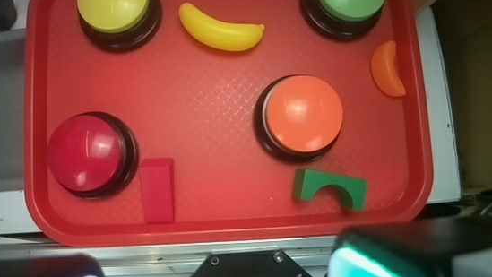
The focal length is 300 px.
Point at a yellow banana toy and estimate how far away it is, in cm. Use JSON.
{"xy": [220, 30], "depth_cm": 29.3}
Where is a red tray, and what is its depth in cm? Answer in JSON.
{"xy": [228, 217], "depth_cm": 29.8}
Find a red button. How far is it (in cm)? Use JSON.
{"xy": [84, 152], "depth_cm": 26.3}
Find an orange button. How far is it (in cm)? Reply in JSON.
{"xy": [303, 113], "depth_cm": 26.8}
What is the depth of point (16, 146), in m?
0.311
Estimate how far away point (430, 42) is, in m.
0.324
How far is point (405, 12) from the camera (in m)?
0.294
